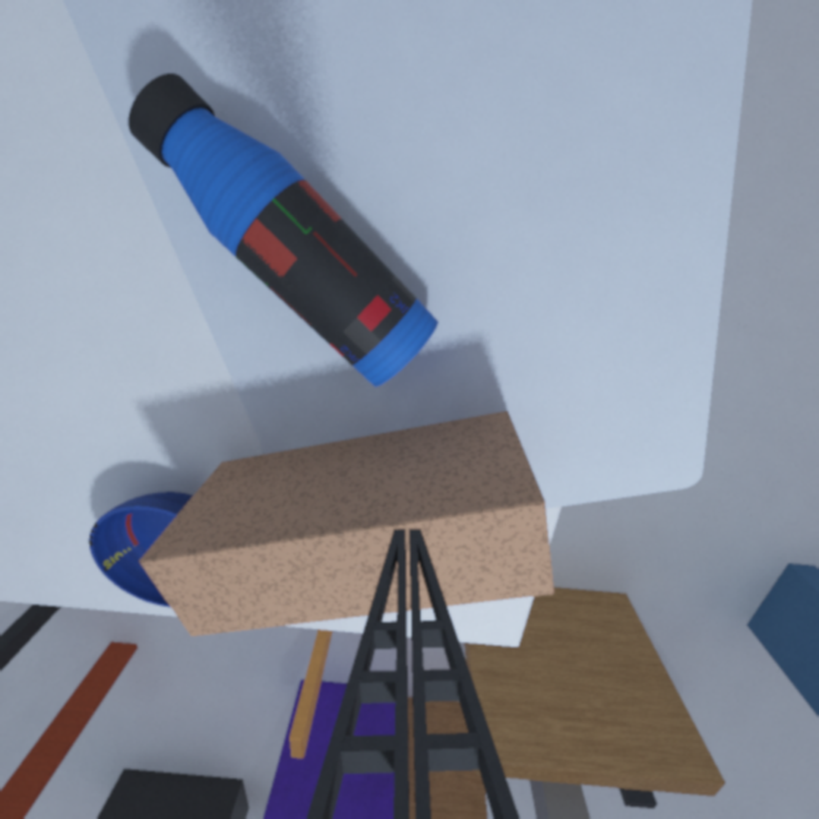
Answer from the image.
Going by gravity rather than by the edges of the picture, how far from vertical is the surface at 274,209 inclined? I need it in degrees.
Approximately 66 degrees
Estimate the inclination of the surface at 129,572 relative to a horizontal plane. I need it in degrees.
Approximately 75 degrees
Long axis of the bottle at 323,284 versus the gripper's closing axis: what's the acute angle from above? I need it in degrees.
Approximately 46 degrees
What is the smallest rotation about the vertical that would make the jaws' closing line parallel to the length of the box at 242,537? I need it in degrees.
Approximately 12 degrees
